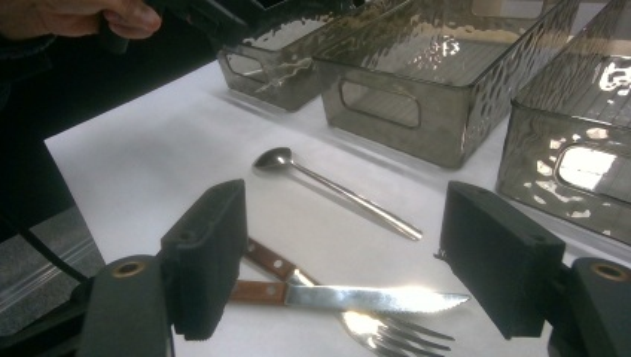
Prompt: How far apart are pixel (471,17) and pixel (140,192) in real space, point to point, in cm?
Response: 45.9 cm

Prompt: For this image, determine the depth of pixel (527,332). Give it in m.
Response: 0.074 m

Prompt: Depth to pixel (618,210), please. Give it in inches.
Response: 7.2 in

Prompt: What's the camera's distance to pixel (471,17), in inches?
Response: 16.8 in

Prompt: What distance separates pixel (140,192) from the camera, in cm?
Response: 32.8 cm

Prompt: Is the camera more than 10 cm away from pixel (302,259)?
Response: yes

